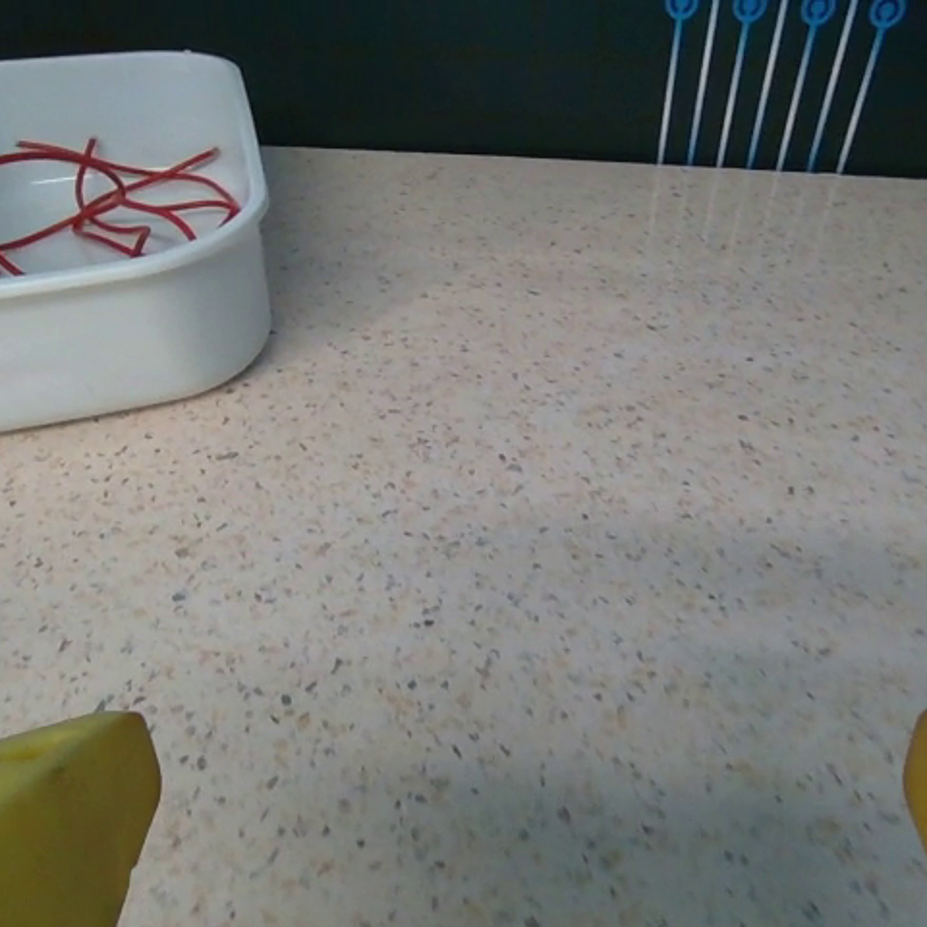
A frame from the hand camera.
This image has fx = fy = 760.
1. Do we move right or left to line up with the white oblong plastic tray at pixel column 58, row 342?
Left.
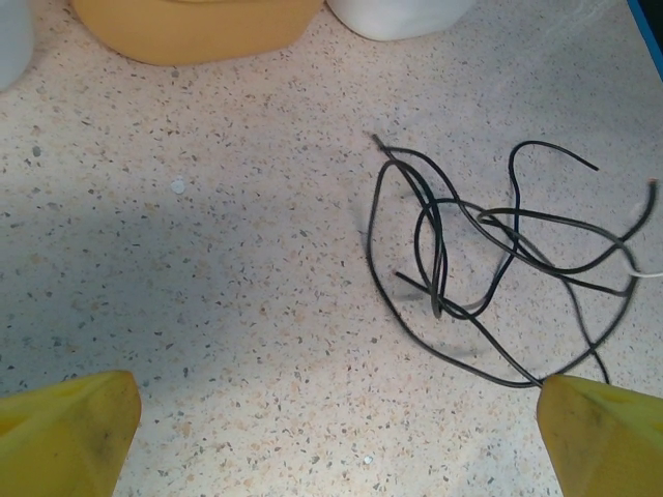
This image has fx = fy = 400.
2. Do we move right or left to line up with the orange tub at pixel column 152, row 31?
Left.
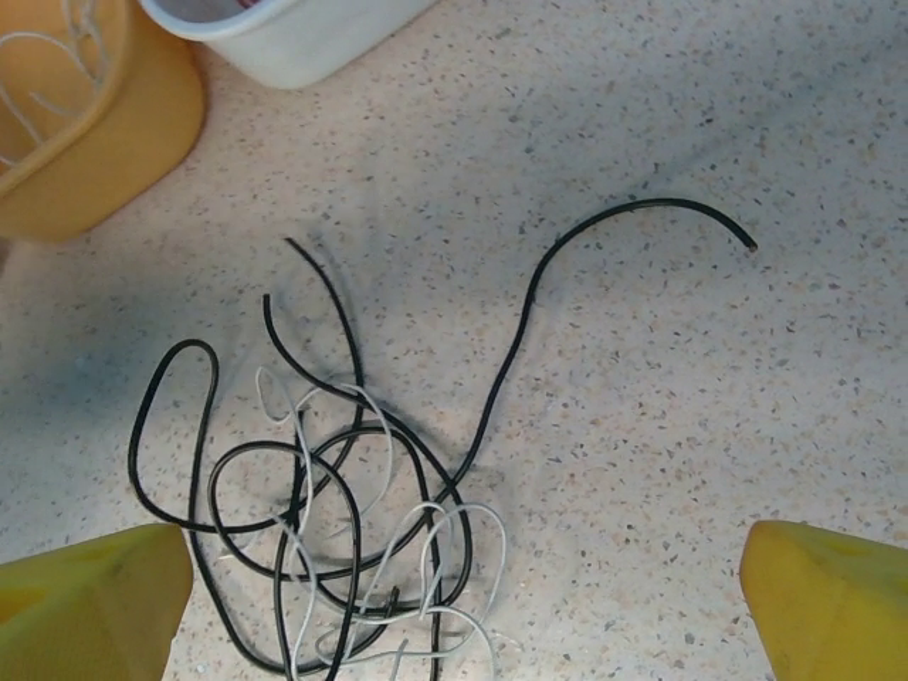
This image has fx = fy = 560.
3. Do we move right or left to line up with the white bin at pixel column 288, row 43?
Left.
